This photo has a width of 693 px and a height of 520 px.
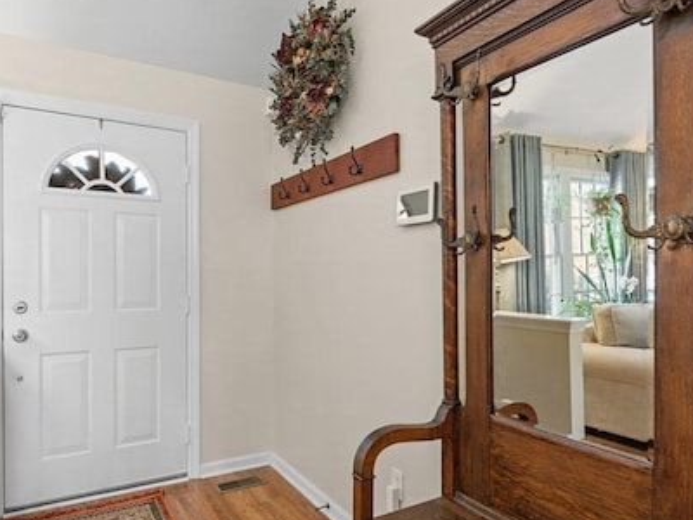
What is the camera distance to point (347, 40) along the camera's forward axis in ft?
6.95

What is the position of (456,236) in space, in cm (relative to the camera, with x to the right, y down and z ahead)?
(30, -6, 137)

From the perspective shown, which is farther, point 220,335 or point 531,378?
point 220,335

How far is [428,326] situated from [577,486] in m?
0.73

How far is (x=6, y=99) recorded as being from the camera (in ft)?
7.21

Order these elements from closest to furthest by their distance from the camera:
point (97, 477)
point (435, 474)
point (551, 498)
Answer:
point (551, 498) → point (435, 474) → point (97, 477)

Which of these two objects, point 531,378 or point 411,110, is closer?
point 531,378

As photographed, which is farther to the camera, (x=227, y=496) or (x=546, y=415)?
(x=227, y=496)

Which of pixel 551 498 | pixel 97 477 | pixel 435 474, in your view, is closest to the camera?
pixel 551 498

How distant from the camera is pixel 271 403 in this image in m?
2.90

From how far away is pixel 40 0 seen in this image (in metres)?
2.13

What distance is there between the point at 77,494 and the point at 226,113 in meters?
2.30

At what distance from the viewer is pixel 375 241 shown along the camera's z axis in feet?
6.50

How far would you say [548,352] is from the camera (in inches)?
46.8

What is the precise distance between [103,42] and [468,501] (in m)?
2.67

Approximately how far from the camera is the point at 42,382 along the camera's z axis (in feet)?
7.38

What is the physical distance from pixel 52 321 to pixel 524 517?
2279mm

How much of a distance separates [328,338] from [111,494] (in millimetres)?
1466

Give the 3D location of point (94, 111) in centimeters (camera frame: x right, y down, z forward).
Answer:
(-136, -79, 242)

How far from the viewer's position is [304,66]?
2179mm

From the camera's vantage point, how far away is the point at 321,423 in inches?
92.8

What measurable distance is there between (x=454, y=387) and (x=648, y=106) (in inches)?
31.4

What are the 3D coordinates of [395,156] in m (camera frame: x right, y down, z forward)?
(0.18, -0.40, 1.85)
